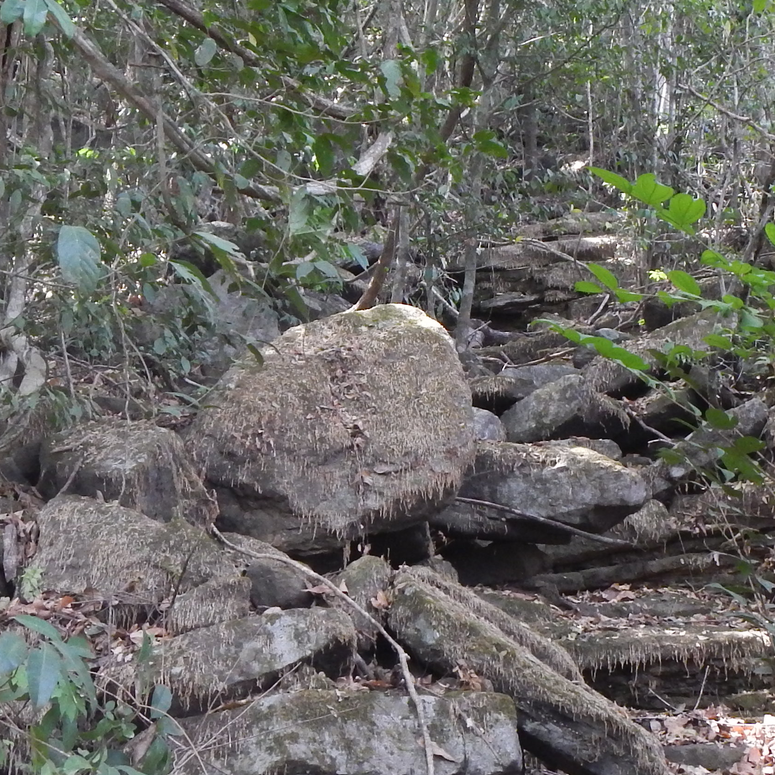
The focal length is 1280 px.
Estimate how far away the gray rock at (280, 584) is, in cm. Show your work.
Endpoints: (250, 596), (315, 596)
True size ≈ 35.0 cm
Size in pixels = 315 - 250 = 65 px
Depth = focal length * true size / size in pixels = 1280 * 35.0 / 65 = 689.2 cm
